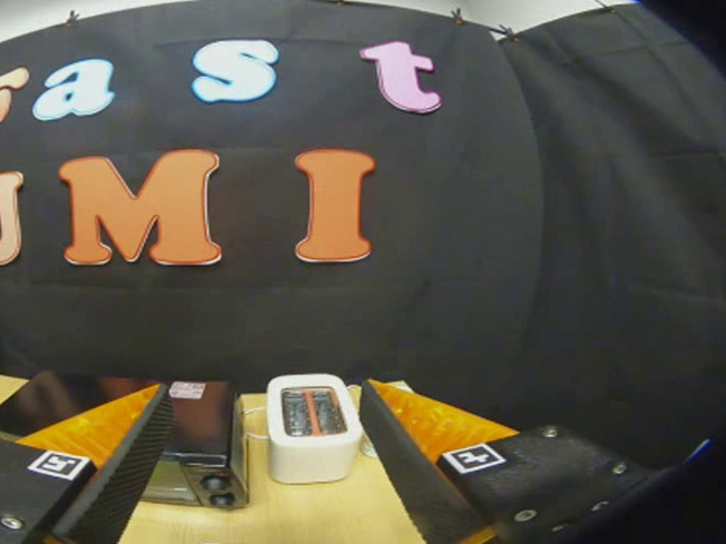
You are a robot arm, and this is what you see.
Prompt: What's the z-distance of pixel x=211, y=347 from the camera? Answer in cm.
Response: Its depth is about 64.1 cm.

Prompt: What's the z-distance of pixel x=256, y=310 from the camera? Answer in cm.
Response: Its depth is about 66.3 cm.

Prompt: What's the z-distance of pixel x=233, y=485 from the camera? Answer in cm.
Response: Its depth is about 28.8 cm.

Prompt: What's the z-distance of pixel x=106, y=454 from the camera? Answer in cm.
Response: Its depth is about 5.8 cm.

